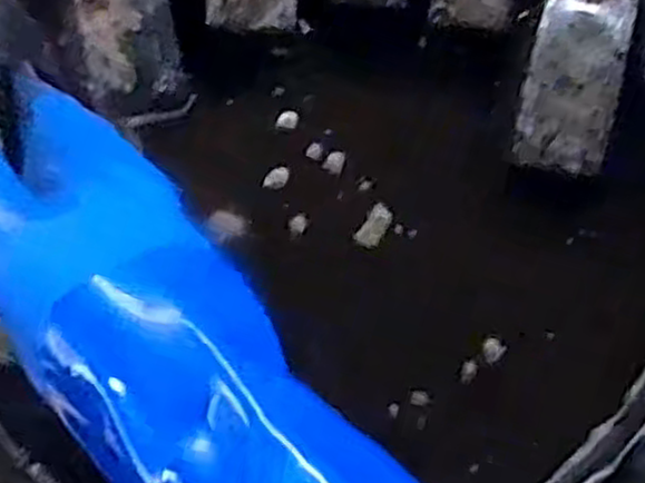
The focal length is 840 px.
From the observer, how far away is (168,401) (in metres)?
0.228

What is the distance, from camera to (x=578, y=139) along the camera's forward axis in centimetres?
53.1

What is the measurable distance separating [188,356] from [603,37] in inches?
15.93

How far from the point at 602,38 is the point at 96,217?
391mm

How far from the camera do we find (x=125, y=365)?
232 mm

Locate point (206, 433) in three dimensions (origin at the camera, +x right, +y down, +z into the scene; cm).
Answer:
(-3.0, 5.0, 22.3)

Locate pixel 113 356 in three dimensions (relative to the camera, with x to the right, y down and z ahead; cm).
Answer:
(-5.7, 3.1, 23.4)

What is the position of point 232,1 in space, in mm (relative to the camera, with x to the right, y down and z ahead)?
(-62, -167, 576)

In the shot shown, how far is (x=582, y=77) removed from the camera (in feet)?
1.739

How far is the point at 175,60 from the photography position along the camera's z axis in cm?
58.3

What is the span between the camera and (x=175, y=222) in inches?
10.87

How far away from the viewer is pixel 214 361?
0.230 meters

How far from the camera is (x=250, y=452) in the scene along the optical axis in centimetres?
21.8

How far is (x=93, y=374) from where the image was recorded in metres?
0.233
